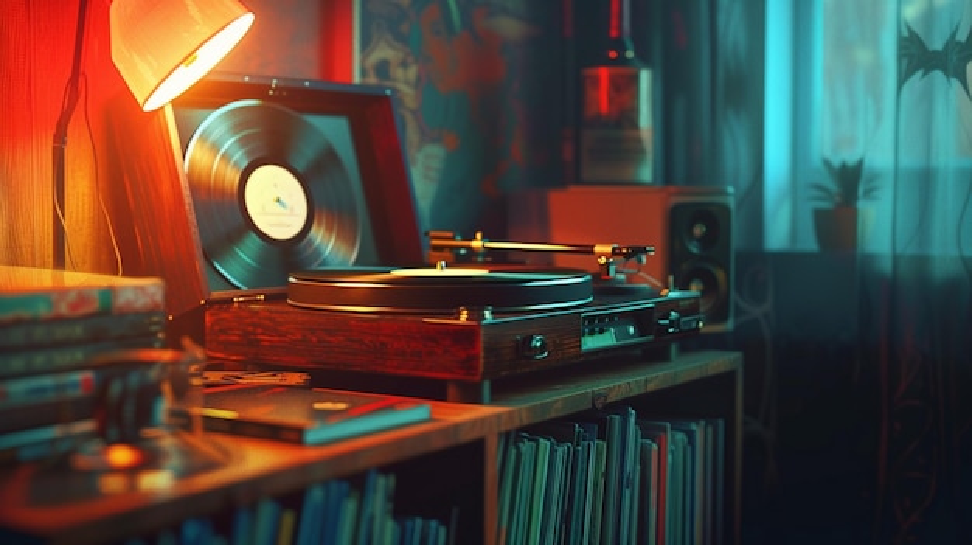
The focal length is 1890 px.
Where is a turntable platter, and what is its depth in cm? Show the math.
Location: (437, 289)
Edge pixels: (288, 289), (592, 289)
Apparent span = 592 - 288 = 304 px
Actual span ≈ 28.2 cm
Depth = focal length · actual span / apparent span = 1890 · 28.2 / 304 = 175.3 cm
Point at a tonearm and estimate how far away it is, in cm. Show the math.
Location: (482, 246)
Edge pixels: (429, 244), (652, 253)
Apparent span = √((652 - 429)² + (253 - 244)²) = 223 px
Actual span ≈ 24.3 cm
Depth = focal length · actual span / apparent span = 1890 · 24.3 / 223 = 206.0 cm
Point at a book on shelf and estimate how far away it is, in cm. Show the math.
Location: (305, 412)
Edge pixels: (202, 409), (429, 415)
Apparent span = √((429 - 202)² + (415 - 409)²) = 227 px
Actual span ≈ 19.1 cm
Depth = focal length · actual span / apparent span = 1890 · 19.1 / 227 = 159.0 cm
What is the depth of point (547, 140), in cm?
255.4
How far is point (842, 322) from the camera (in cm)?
233.0
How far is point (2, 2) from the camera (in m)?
1.791
